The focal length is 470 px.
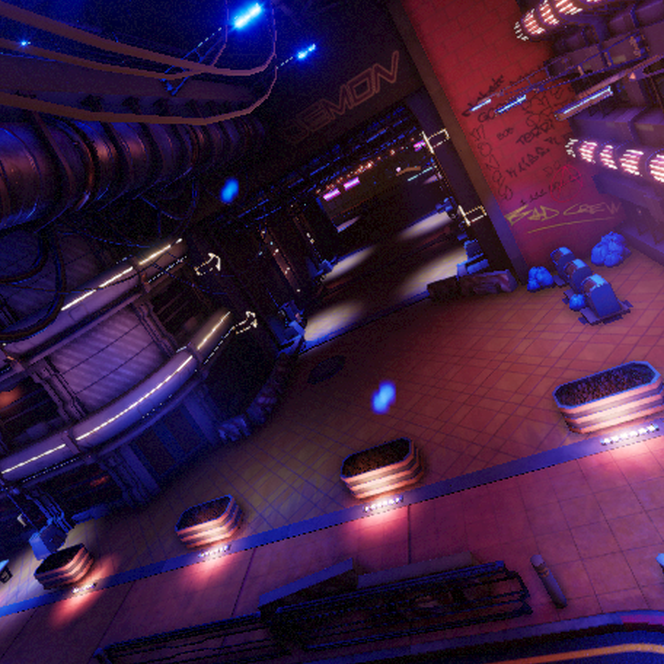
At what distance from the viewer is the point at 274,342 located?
28.3m

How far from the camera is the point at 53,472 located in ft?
65.9

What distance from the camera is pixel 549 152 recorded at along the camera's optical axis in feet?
58.8

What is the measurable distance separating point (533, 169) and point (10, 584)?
27.9 m

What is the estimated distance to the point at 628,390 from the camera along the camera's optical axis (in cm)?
1145

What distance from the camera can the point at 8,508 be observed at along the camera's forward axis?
23165 mm

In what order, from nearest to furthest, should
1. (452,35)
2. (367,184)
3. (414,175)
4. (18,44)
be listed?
(18,44) < (452,35) < (414,175) < (367,184)

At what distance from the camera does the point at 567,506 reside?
426 inches

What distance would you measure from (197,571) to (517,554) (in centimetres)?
963

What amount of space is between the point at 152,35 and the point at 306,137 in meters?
8.83

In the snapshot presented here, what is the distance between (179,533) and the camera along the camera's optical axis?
15.9 meters

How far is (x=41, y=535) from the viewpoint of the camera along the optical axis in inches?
823

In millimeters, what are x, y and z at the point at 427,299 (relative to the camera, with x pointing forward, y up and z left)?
(24263, 1836, -4788)

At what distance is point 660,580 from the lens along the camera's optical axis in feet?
29.1

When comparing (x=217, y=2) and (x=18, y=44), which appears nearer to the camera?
(x=18, y=44)

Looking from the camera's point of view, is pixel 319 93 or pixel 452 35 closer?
pixel 452 35

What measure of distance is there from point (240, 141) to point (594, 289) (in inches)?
513

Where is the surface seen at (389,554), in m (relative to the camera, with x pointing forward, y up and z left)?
(12.06, -5.23, -1.31)

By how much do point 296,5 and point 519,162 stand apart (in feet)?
37.5

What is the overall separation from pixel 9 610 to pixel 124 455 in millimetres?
6918

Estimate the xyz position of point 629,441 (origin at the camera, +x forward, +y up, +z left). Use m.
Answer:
(11.36, -2.35, -6.60)

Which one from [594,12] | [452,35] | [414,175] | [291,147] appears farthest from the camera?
[414,175]

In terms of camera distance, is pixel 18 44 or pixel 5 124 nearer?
pixel 18 44
